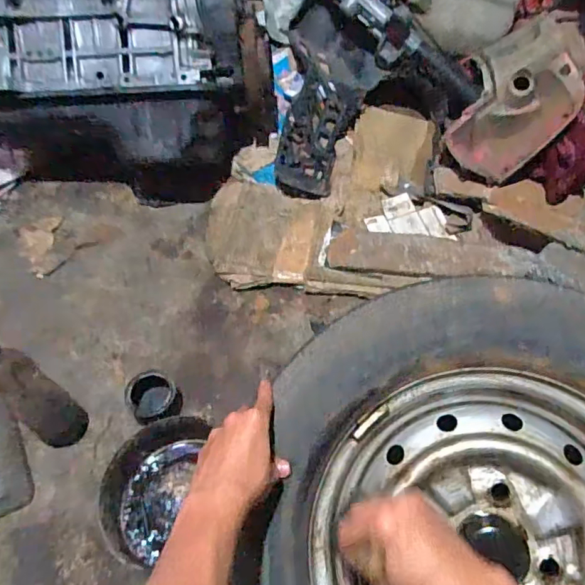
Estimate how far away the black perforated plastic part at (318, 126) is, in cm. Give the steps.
Edges: (339, 82), (296, 193)
Physical size ≈ 25.7 cm
Size in the image = √((339 − 296)² + (193 − 82)²) = 119 px
Focal length ≈ 490 px
Distance from the camera = focal length × physical size ÷ size in the image = 490 × 25.7 ÷ 119 = 105.8 cm
